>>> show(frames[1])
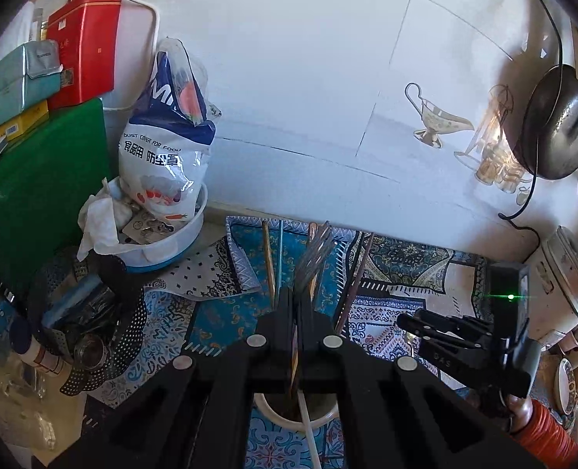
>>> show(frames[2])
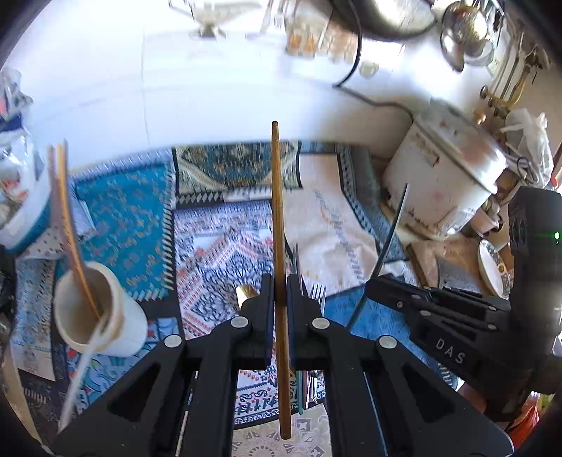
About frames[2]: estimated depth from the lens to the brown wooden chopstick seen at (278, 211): 13 cm
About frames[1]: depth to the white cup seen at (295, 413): 18 cm
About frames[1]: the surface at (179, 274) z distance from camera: 32 cm
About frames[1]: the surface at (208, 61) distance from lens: 25 cm
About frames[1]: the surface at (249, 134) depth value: 33 cm
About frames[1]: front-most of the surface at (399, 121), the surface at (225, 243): The surface at (399, 121)
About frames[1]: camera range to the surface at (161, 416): 4 cm
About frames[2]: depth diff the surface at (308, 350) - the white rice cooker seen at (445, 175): -24 cm
